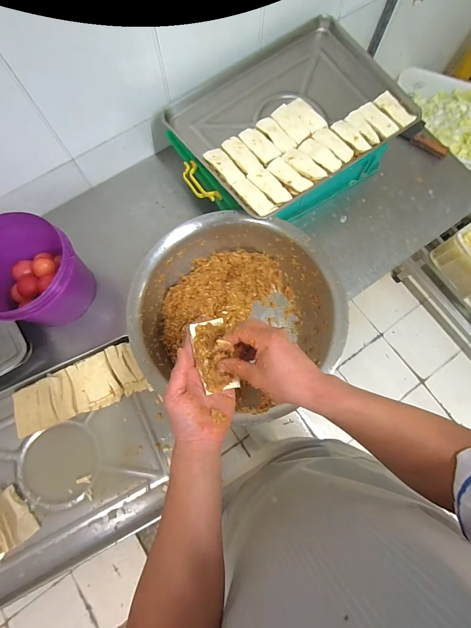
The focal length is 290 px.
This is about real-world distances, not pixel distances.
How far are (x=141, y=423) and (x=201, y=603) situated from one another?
0.44 m

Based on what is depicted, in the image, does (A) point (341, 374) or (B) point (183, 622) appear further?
(A) point (341, 374)

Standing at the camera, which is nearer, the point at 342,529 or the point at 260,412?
the point at 342,529

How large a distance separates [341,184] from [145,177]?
0.58 meters

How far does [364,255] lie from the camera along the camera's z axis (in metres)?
0.85

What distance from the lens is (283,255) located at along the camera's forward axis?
763 millimetres

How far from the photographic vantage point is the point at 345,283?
82.5cm

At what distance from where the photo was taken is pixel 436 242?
5.020ft

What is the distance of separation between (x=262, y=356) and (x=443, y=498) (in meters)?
0.26

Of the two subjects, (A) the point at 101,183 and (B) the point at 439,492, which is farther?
(A) the point at 101,183

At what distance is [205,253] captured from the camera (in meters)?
0.78

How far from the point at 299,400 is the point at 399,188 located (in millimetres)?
847

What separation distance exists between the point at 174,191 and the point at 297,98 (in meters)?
0.42

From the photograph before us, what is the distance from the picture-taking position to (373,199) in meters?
0.89

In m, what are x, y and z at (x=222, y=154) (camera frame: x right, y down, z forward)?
(-0.033, -0.399, 0.733)

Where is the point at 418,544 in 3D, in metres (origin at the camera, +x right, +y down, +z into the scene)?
(0.156, 0.197, 0.250)

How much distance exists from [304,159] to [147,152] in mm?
464

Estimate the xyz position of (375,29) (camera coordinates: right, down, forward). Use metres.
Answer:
(0.488, -0.993, 1.021)

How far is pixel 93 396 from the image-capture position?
2.280ft

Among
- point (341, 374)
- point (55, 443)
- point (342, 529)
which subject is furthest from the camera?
point (341, 374)

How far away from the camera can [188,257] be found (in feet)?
2.50

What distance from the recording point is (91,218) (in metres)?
0.80

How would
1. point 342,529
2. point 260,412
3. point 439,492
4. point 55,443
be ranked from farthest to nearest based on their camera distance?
point 55,443, point 260,412, point 439,492, point 342,529
